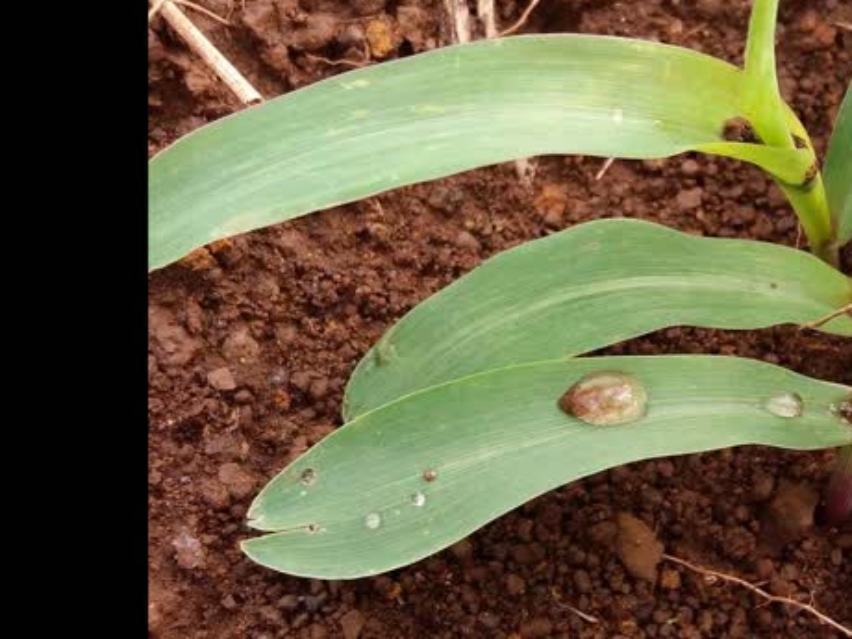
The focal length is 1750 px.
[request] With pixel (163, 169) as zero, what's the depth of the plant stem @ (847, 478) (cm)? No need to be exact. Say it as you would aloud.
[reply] Four centimetres
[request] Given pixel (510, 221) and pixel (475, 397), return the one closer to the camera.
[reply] Pixel (475, 397)
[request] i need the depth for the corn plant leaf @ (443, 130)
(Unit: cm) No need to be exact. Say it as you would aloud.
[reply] Twenty-one centimetres
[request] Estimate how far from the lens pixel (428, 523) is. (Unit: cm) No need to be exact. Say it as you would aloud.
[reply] Twenty-two centimetres
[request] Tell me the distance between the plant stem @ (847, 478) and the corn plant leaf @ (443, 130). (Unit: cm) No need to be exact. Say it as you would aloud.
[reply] Eight centimetres
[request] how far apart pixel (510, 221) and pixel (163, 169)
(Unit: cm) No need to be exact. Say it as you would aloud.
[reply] Eight centimetres
